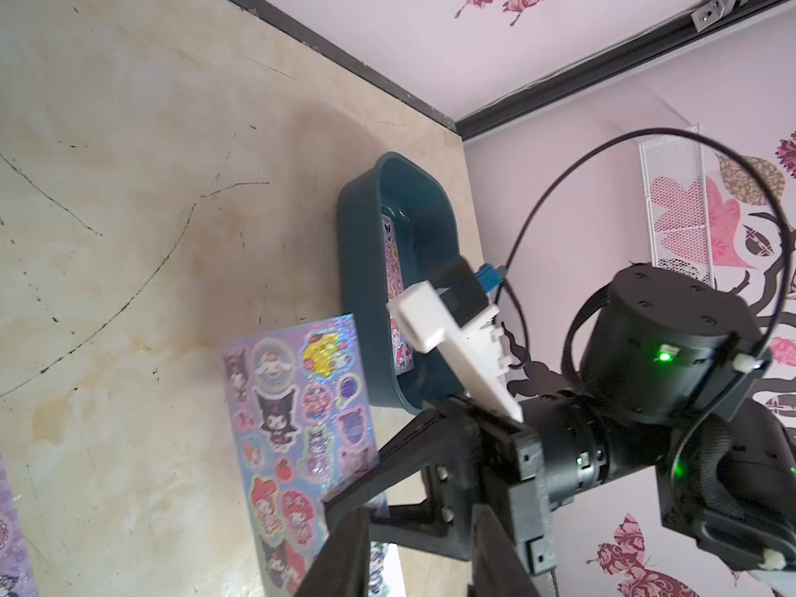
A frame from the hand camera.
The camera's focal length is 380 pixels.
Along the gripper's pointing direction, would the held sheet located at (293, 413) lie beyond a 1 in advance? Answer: yes
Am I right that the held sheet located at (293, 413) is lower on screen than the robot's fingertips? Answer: no
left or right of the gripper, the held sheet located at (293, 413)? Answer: left
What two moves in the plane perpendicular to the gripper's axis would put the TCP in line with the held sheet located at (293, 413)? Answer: 2.3 in left and 1.5 in down
